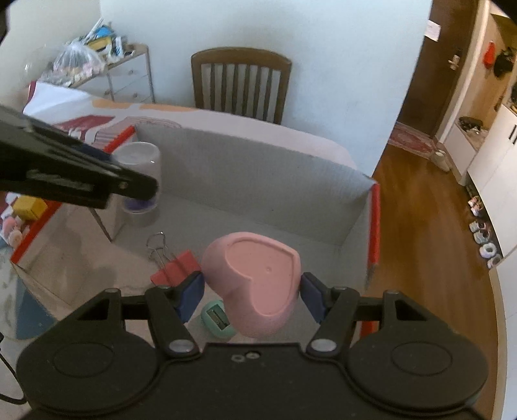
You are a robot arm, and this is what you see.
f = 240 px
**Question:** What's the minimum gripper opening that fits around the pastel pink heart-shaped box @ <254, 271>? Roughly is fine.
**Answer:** ~51mm

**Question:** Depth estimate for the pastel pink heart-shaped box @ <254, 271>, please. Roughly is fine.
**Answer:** ~128mm

